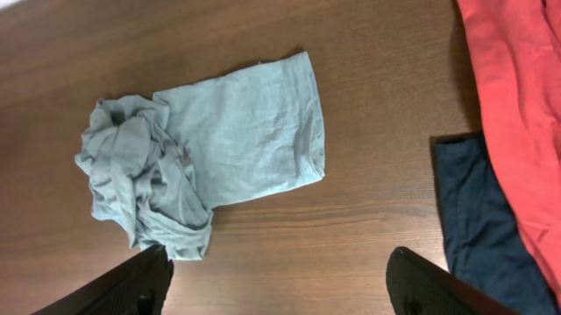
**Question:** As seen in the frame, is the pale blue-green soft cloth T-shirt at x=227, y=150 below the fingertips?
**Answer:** No

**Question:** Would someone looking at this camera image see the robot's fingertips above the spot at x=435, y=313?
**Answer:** Yes

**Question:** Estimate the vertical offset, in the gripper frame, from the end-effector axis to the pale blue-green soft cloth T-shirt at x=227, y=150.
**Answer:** 3.3 in down

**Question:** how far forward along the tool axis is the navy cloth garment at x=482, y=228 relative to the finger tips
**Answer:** 7.3 in

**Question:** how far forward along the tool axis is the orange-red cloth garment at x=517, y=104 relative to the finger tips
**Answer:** 8.1 in

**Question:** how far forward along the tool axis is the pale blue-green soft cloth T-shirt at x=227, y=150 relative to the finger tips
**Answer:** 11.4 in

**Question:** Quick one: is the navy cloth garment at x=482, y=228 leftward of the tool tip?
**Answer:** No

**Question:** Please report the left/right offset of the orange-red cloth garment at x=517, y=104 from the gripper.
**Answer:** 9.3 in to the right

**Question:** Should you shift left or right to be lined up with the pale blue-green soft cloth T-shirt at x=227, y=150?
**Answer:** Left

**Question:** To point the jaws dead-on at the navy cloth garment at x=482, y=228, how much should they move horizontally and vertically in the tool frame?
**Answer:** 9.0 in to the right; 5.3 in down

